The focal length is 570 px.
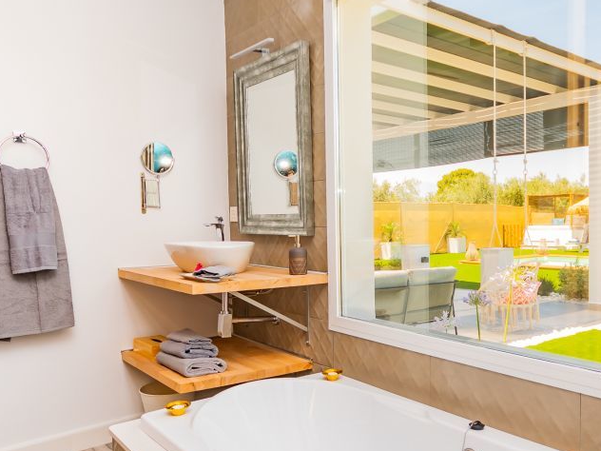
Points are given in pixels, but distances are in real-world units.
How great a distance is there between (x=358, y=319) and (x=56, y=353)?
1.56 meters

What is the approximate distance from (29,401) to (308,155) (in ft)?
5.91

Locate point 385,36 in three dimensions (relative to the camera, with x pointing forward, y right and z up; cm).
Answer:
(251, 39, 83)

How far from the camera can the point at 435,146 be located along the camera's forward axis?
2.28 metres

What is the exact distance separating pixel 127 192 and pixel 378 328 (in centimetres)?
161

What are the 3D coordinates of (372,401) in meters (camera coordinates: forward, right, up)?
(2.17, 0.28, -0.68)

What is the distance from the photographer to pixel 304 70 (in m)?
2.78

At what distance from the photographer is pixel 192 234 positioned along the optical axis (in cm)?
345

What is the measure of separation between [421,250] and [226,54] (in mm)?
1860

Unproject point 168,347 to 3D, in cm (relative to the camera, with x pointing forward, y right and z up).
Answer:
(276, -58, -57)

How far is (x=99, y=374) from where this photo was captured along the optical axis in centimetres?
317

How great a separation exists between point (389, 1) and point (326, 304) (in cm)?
139

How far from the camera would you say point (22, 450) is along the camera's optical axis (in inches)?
116

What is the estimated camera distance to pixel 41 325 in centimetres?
294

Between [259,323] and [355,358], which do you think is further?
[259,323]

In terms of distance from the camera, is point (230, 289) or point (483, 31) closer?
point (483, 31)

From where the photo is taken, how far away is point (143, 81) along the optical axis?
3288 millimetres

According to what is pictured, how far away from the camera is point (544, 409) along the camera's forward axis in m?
1.70

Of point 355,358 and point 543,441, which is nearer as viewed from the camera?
point 543,441

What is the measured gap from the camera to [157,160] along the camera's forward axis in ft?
10.8

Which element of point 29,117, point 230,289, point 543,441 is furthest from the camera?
point 29,117

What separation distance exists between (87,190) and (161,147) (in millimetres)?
449

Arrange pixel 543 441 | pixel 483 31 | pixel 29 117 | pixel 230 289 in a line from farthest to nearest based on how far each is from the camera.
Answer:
pixel 29 117 → pixel 230 289 → pixel 483 31 → pixel 543 441
